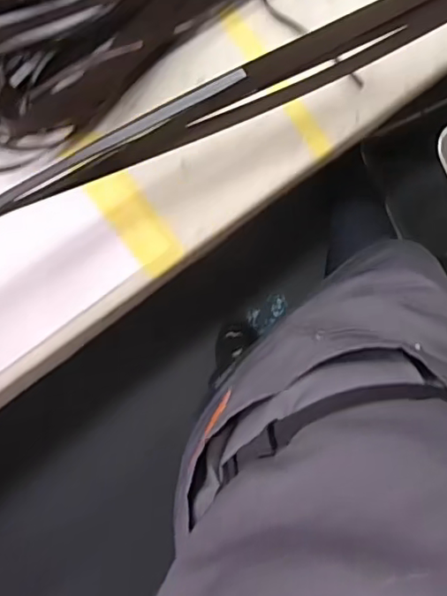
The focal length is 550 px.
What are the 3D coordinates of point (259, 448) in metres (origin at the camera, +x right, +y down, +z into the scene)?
(0.034, 0.105, 0.482)

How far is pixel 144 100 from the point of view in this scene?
2.184 feet

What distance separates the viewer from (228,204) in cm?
68.4

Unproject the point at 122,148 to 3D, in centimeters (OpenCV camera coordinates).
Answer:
(-9.1, -14.3, 51.8)

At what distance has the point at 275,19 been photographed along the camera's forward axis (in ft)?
2.025

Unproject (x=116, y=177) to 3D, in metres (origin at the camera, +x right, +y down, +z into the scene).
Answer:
(-0.120, -0.147, 0.661)

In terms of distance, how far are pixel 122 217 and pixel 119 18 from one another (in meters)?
0.231

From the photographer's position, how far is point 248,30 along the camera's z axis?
622 mm

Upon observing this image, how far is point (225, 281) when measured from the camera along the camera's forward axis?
1.530m

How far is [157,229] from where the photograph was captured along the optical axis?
0.687 m

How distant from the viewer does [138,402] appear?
1.561m

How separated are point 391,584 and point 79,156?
16.27 inches

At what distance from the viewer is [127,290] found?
71.2 centimetres

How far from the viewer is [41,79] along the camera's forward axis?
611 mm
